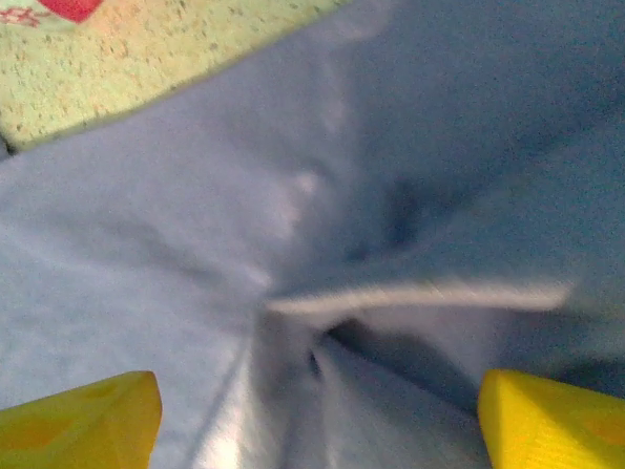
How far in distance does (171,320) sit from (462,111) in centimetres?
14.8

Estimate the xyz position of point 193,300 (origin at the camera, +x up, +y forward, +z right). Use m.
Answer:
(-0.029, 0.180, -0.052)

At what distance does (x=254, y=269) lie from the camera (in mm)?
163

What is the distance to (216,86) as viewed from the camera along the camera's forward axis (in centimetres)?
15.7

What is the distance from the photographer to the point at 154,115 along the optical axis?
173 millimetres

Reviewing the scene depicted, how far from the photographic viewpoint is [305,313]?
153mm

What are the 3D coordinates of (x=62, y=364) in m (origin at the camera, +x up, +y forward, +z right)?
(-0.075, 0.232, -0.143)

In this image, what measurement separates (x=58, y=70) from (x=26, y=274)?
0.382 feet

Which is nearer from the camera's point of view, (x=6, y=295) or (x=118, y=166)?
(x=118, y=166)

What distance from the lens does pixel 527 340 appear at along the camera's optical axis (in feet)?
0.386

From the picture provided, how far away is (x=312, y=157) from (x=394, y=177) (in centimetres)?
3.0

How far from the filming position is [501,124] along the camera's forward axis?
117 mm

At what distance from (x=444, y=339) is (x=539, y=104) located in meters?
0.076

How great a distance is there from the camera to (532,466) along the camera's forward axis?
72 mm

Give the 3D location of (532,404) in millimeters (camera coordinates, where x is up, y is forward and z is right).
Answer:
(-30, 72, 39)

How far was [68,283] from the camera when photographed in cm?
21.7

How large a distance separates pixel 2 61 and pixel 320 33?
0.183 metres

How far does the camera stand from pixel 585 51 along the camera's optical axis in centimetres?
10.6

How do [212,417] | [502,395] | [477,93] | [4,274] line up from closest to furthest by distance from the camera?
[502,395] < [477,93] < [212,417] < [4,274]

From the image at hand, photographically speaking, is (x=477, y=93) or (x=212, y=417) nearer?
(x=477, y=93)

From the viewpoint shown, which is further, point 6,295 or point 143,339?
point 6,295

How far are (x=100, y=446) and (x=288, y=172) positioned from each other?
0.339ft

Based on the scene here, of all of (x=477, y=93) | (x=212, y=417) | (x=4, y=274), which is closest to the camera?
(x=477, y=93)
